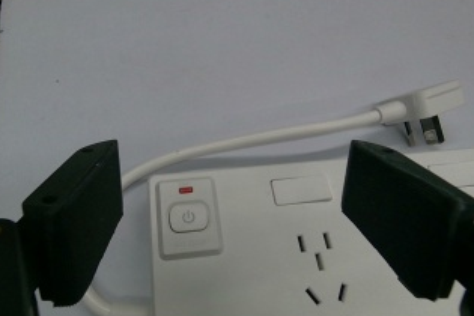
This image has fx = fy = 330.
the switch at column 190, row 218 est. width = 0.7 in.
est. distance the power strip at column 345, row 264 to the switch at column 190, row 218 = 3.0 in.
